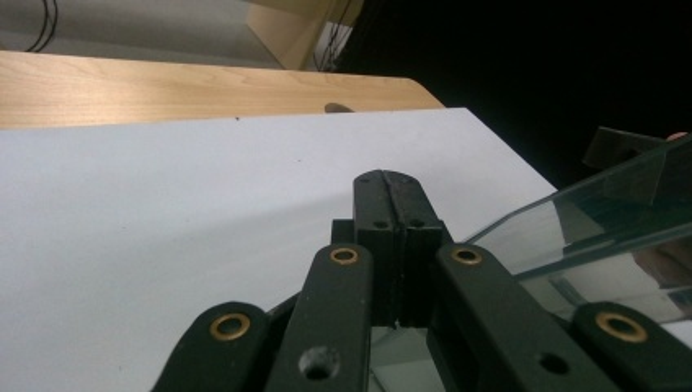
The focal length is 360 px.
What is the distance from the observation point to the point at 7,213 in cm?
14.9

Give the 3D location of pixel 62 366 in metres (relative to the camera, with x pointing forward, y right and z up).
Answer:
(0.123, -0.099, -0.060)

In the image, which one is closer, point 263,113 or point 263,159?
point 263,159

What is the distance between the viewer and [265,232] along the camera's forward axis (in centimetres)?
20.5

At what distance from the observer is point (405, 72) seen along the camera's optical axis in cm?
124.8

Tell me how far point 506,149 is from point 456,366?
479mm

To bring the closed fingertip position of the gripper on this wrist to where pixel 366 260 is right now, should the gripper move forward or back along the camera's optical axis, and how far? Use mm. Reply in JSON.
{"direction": "back", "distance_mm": 37}

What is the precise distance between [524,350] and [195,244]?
16.5 centimetres

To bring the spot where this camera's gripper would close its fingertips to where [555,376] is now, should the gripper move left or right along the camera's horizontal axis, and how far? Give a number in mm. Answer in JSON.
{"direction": "right", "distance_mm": 17}

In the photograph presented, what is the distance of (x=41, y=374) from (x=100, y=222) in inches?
2.62

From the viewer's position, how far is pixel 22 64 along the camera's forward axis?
0.768 feet

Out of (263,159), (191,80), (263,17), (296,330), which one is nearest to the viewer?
(296,330)

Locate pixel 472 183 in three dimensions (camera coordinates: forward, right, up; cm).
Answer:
(37.3, 13.3, 1.3)

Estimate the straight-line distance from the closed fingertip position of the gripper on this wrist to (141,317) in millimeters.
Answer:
111

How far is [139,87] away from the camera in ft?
0.896

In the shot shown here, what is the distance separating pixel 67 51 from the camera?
1.236 metres

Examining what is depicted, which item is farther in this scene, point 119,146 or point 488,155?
point 488,155

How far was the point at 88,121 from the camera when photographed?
229mm

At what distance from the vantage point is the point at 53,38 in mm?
1248

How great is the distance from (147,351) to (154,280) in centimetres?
3.2

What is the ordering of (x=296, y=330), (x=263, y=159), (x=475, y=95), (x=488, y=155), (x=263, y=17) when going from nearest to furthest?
(x=296, y=330)
(x=263, y=159)
(x=488, y=155)
(x=475, y=95)
(x=263, y=17)

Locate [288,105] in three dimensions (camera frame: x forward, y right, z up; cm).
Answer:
(35.9, -5.9, 9.2)

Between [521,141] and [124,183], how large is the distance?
1.015 meters

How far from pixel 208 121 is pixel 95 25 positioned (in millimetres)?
1600

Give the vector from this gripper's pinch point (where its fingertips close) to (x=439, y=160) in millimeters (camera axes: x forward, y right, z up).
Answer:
(265, 90, 39)

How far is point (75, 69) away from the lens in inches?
9.99

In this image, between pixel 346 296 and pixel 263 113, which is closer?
pixel 346 296
